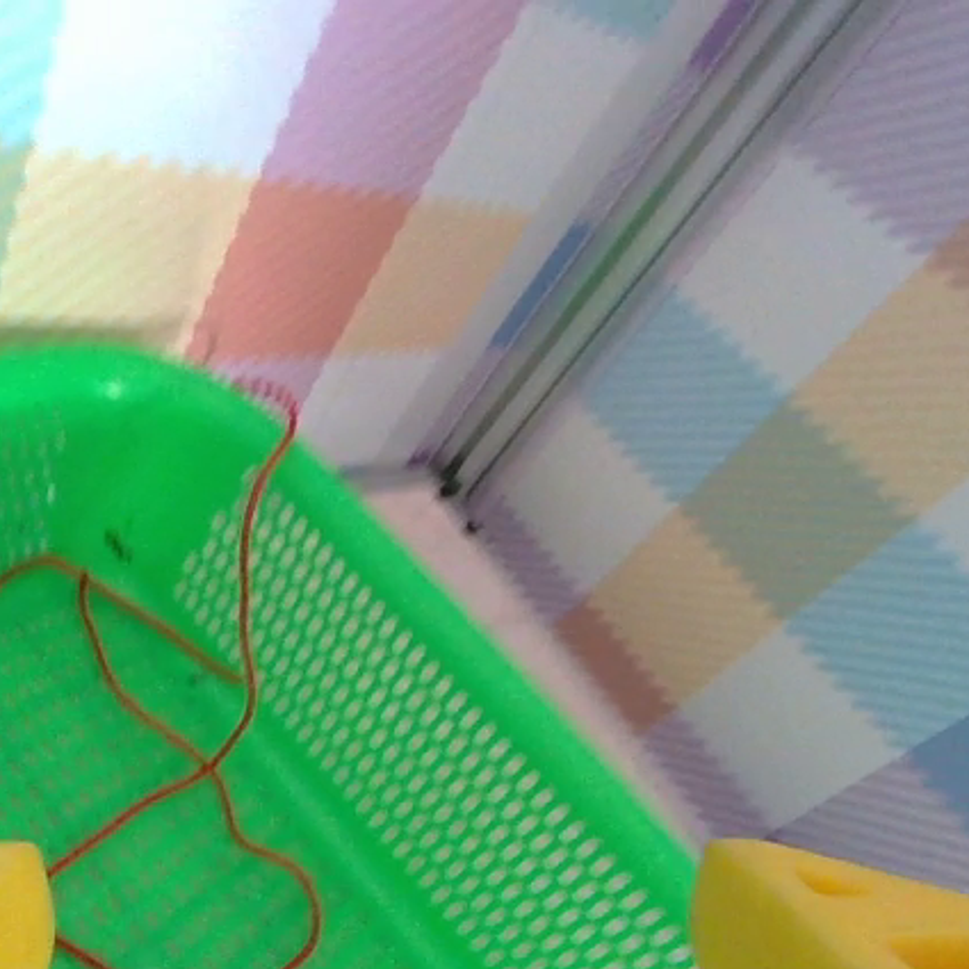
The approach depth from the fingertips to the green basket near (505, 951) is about 16.0 centimetres.
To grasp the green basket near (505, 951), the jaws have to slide right.
